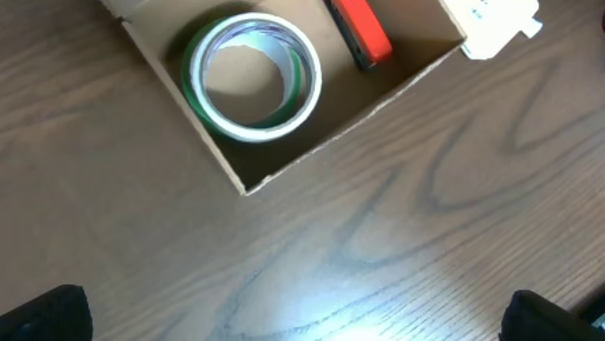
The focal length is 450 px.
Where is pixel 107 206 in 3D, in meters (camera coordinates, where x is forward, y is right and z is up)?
(0.361, -0.159, -0.029)

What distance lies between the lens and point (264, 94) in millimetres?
386

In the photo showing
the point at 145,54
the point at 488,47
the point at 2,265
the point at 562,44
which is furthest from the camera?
the point at 562,44

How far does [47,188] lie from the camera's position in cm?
35.5

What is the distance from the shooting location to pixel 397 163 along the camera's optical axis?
40.1 cm

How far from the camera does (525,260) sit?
16.33 inches

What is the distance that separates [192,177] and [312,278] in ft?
0.433

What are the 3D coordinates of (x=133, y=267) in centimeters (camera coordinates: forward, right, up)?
(36.2, -13.7, -7.8)

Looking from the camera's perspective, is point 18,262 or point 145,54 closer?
point 145,54

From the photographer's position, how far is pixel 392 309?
0.392 meters

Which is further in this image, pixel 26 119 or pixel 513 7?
pixel 513 7

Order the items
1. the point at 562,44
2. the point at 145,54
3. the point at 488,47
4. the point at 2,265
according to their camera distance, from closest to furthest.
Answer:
the point at 145,54
the point at 2,265
the point at 488,47
the point at 562,44

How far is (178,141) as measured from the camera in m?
0.373

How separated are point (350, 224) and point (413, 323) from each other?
103 millimetres

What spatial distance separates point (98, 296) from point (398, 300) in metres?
0.248

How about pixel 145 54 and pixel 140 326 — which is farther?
pixel 140 326

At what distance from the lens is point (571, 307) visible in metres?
0.419

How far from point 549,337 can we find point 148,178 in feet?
1.097

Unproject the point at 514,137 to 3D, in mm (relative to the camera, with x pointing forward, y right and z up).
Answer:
(421, 198, 31)

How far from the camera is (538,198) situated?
0.421 metres

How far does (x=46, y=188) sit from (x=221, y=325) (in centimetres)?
17.9

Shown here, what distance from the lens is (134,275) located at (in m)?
0.361

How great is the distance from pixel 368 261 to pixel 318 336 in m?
0.075
